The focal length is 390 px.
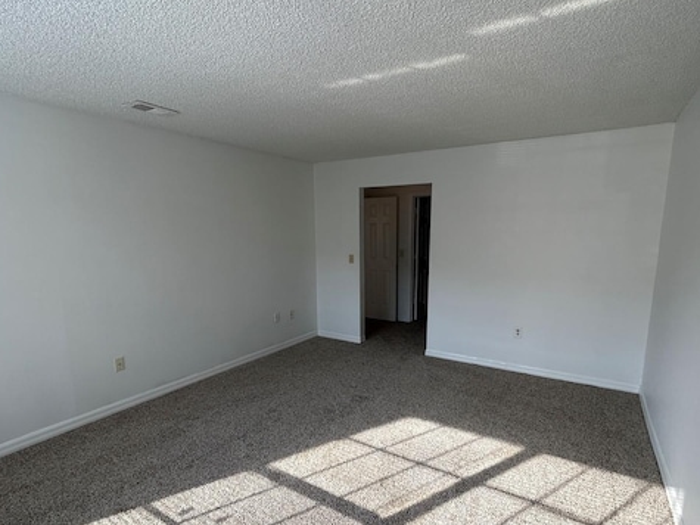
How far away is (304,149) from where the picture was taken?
411 cm

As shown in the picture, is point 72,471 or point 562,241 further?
point 562,241

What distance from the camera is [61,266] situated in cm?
274

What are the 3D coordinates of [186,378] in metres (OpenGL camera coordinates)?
(-1.51, -1.08, -3.60)

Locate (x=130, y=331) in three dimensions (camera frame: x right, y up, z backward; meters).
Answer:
(-1.76, -0.56, -3.16)

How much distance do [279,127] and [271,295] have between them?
1962 millimetres

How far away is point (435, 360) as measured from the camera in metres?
4.24

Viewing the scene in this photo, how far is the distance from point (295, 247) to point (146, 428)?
256 cm

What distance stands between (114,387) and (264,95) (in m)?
2.47

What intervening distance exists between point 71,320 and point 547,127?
3.89 metres

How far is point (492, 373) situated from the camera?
12.6 ft

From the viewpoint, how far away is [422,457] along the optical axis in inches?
96.2

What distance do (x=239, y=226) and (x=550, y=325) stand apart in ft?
10.5

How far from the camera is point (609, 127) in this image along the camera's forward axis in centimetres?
327

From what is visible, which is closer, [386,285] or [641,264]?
[641,264]

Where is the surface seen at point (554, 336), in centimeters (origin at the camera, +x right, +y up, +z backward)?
(195, -72, -370)

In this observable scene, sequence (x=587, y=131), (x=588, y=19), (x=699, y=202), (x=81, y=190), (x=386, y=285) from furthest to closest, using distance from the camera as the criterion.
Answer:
(x=386, y=285)
(x=587, y=131)
(x=81, y=190)
(x=699, y=202)
(x=588, y=19)

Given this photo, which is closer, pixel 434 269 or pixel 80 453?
pixel 80 453

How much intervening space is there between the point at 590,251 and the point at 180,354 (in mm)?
3790

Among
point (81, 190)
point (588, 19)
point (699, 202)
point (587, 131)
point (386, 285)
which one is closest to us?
point (588, 19)

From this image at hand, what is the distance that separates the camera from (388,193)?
5.96m

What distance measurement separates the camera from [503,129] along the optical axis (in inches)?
130

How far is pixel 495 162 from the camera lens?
386 centimetres
